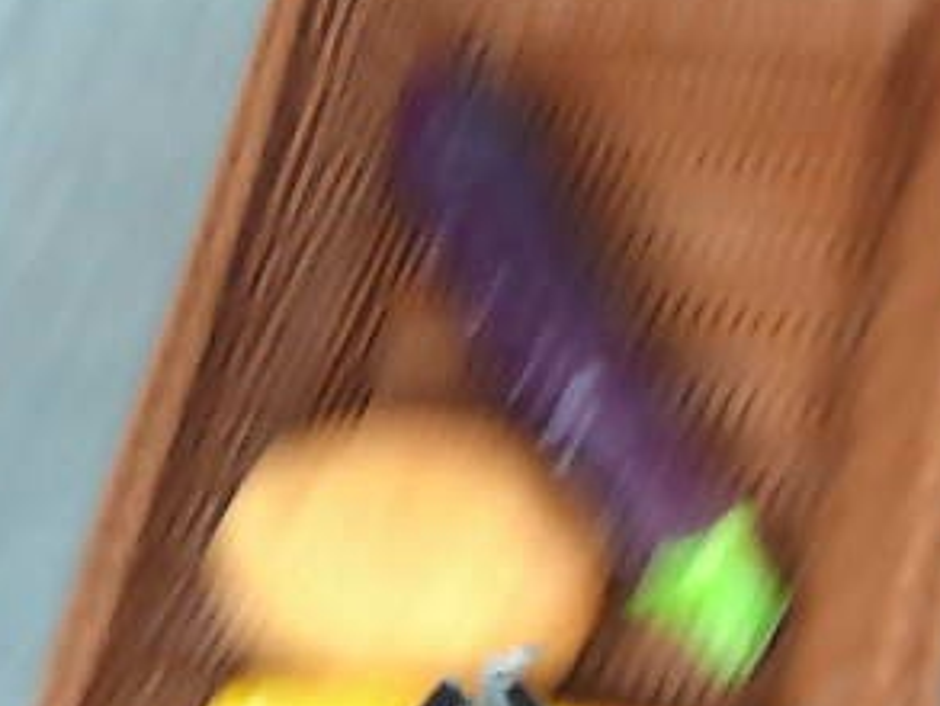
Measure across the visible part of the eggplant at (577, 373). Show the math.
Physical span ≈ 17.2 cm
Edge pixels: (411, 86), (749, 672)
Span in the image = √((749 − 411)² + (672 − 86)²) = 676 px
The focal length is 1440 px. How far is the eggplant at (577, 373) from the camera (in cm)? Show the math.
Depth = focal length × physical span ÷ span in the image = 1440 × 17.2 ÷ 676 = 36.6 cm
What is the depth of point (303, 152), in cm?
37.6
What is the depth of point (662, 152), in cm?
39.8
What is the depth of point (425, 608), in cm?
31.6
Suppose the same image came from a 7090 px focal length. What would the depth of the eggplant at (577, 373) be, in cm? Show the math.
Depth = focal length × physical span ÷ span in the image = 7090 × 17.2 ÷ 676 = 180.4 cm
